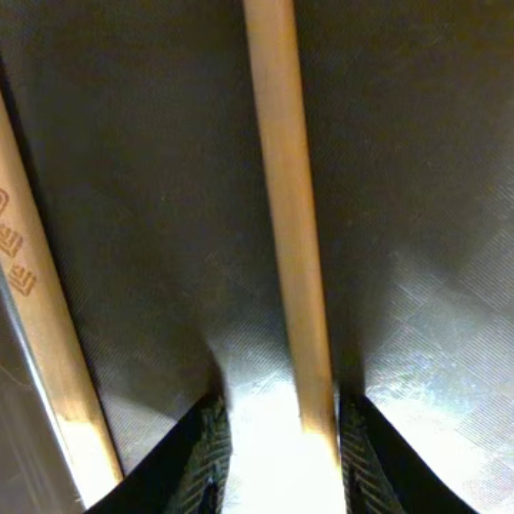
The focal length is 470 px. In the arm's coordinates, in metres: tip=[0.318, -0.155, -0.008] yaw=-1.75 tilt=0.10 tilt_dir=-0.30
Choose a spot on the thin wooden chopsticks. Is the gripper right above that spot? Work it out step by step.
Thin wooden chopsticks: pixel (281, 170)
Spot straight below the gripper: (273, 422)
Gap right in the image: about 0.001 m
Gap up in the image: about 0.052 m
Image right, in the arm's axes = (cos(yaw), sin(yaw)) = (cos(-1.75), sin(-1.75)) = (-0.178, -0.984)
Image up, in the arm's axes = (-sin(yaw), cos(yaw)) = (0.984, -0.178)
Move = gap right * image right + gap up * image up = 0.001 * (-0.178, -0.984) + 0.052 * (0.984, -0.178) = (0.051, -0.010) m
New position = tip + move = (0.318, -0.155) + (0.051, -0.010) = (0.369, -0.165) m
Distance to move = sqrt(0.051^2 + (-0.010)^2) = 0.052 m
Lined up (within 0.02 m)? 0.052 >= 0.02, so no
